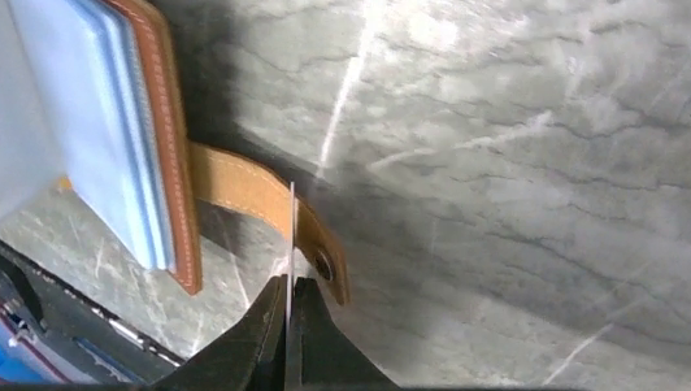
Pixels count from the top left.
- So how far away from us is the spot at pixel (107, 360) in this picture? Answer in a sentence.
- The estimated depth of the spot at pixel (107, 360) from the camera is 0.381 m.
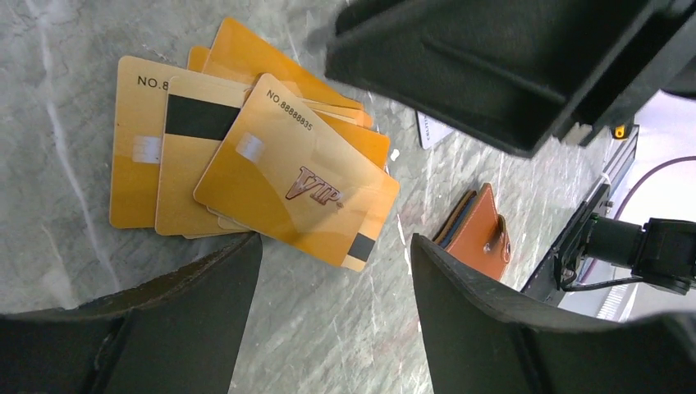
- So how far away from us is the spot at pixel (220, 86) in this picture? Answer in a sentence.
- The estimated depth of the spot at pixel (220, 86) from the camera is 0.125 m.
